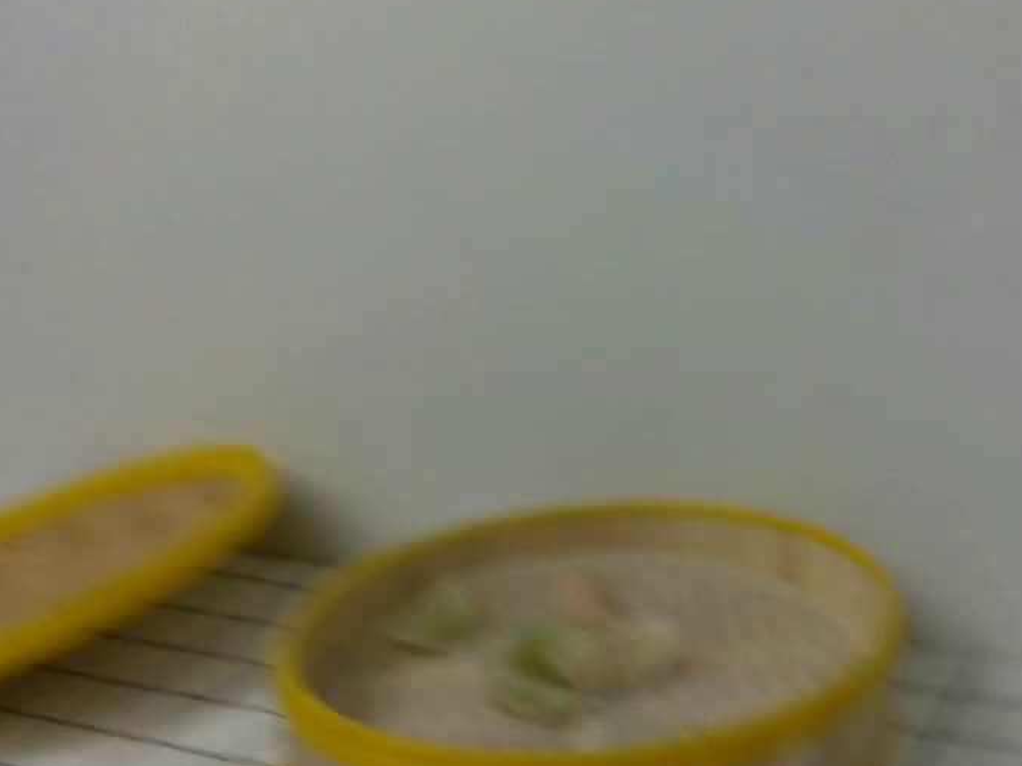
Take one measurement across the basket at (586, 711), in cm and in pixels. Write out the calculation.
Physical span: about 21.8 cm
Opposite edges: (293, 742), (889, 680)
Span in the image = sqrt((889 - 293)^2 + (742 - 680)^2) = 599 px
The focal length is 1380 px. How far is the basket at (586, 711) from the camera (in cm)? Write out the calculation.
Depth = focal length * physical span / span in the image = 1380 * 21.8 / 599 = 50.2 cm
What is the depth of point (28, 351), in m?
0.764
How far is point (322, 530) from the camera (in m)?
0.746
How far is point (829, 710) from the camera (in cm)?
48.4
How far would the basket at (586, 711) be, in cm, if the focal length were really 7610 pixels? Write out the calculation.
Depth = focal length * physical span / span in the image = 7610 * 21.8 / 599 = 277.0 cm
